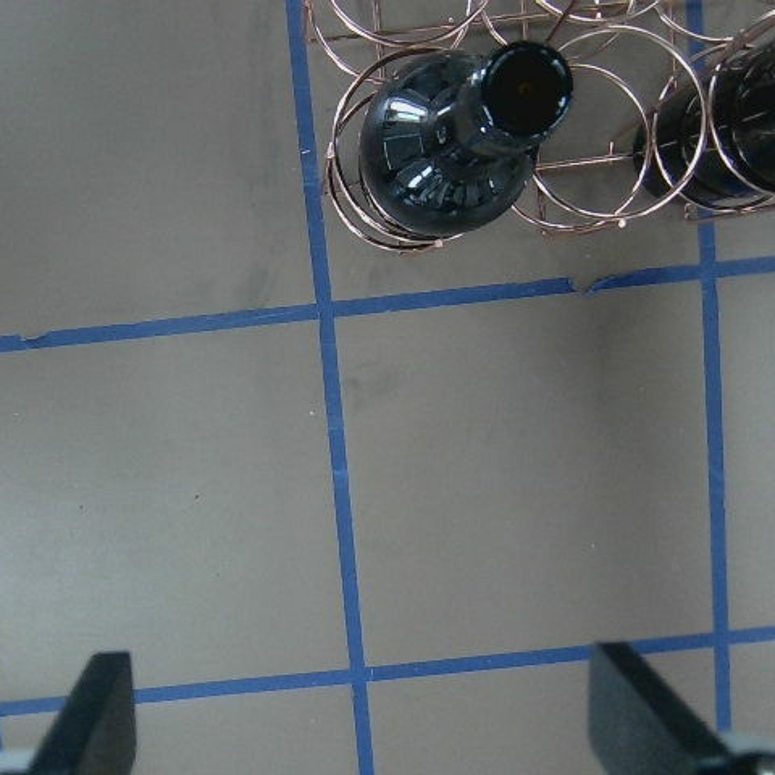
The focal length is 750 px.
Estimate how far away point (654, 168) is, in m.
0.409
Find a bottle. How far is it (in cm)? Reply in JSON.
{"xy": [488, 113], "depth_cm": 20.9}
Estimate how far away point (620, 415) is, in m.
0.468
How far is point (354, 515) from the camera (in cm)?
47.6
